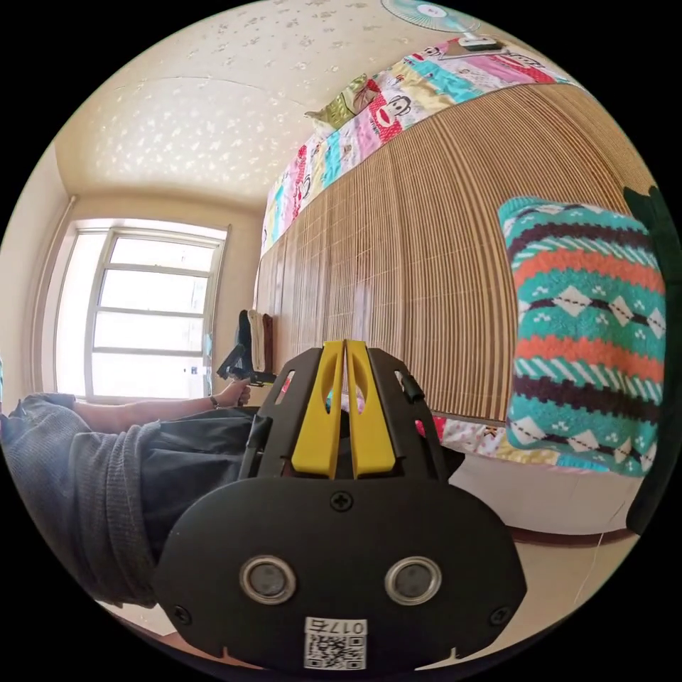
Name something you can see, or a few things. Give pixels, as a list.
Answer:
- window [149,312]

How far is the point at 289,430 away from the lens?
0.228ft

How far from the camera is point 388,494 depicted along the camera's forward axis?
4.6cm

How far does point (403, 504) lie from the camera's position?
43mm

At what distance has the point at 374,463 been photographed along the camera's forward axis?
2.37 inches

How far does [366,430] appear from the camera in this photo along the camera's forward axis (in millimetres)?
70

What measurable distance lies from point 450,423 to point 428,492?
37.2 centimetres

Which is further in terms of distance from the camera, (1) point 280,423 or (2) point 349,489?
(1) point 280,423

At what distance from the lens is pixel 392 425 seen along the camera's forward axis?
0.071 m

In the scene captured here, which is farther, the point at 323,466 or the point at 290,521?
the point at 323,466

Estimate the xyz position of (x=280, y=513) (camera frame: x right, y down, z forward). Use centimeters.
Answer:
(-1.5, 4.3, 4.1)

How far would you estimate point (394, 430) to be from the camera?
0.229 ft

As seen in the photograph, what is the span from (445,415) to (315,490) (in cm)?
39.1

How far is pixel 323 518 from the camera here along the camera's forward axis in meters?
0.040

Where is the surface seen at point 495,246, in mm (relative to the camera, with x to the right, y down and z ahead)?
(289, -192, 269)
